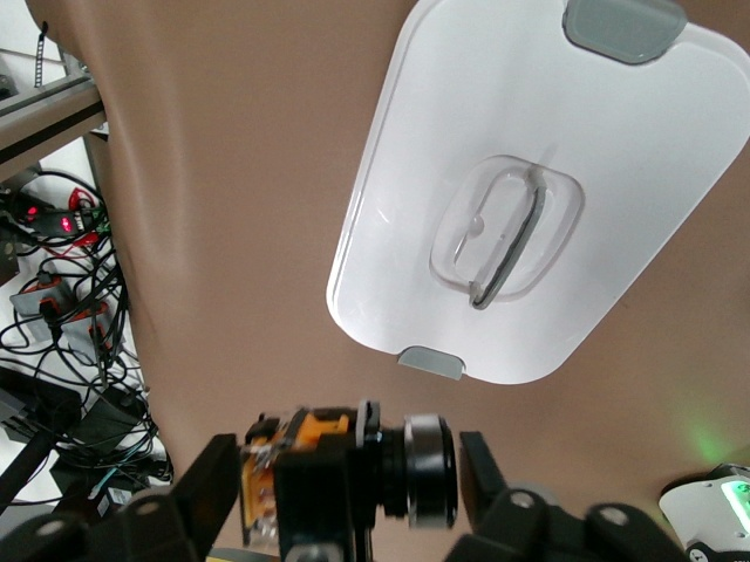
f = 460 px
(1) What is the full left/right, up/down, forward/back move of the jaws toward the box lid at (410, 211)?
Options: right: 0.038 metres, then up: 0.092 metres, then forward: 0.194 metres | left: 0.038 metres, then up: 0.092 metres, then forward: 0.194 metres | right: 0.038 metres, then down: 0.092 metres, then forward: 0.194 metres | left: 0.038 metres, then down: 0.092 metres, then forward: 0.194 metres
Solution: right: 0.038 metres, then up: 0.092 metres, then forward: 0.194 metres
